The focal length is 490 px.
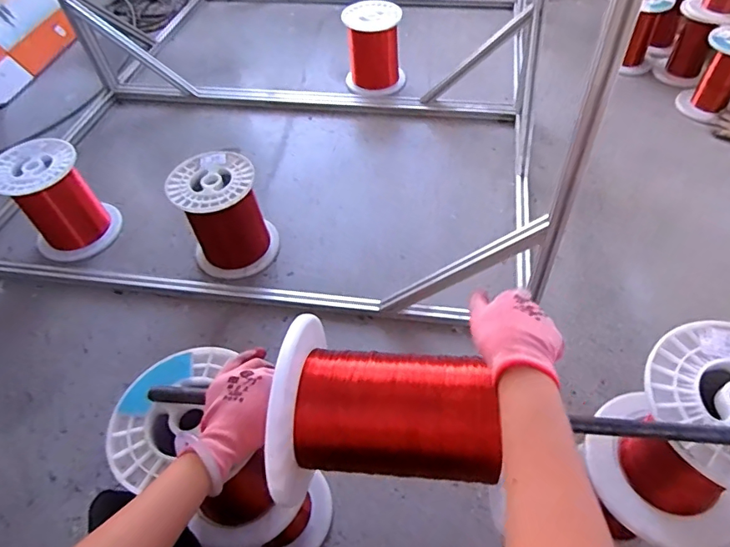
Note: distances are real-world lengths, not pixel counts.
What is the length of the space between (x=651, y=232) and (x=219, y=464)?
1149mm

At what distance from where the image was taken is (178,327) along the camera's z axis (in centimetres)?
117.4

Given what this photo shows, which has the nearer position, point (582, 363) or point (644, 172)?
point (582, 363)

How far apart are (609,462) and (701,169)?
1068 mm

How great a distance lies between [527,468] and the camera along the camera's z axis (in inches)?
12.87

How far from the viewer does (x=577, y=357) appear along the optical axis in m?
1.02

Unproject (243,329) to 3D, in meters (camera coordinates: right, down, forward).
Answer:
(-0.281, 0.131, 1.160)

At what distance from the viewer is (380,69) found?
1.66 meters

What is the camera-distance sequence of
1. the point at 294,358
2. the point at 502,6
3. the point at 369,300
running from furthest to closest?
1. the point at 502,6
2. the point at 369,300
3. the point at 294,358

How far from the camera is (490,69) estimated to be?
59.05 inches

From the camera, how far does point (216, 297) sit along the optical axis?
1.21m

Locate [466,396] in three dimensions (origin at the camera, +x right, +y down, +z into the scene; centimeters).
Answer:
(9.9, 11.9, 47.0)

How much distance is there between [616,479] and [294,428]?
0.47 m

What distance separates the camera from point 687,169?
53.40 inches

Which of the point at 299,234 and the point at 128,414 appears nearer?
the point at 128,414

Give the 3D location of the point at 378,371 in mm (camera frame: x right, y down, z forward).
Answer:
(14, 99, 497)

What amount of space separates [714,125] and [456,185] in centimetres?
82.3

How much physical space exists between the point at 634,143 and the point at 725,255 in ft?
1.66

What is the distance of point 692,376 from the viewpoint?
525 millimetres

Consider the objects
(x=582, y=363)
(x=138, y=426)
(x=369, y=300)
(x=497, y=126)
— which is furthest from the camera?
(x=497, y=126)

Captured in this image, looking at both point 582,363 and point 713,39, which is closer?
point 582,363

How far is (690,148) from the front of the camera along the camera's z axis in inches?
56.01

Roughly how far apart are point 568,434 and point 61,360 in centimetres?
111.3
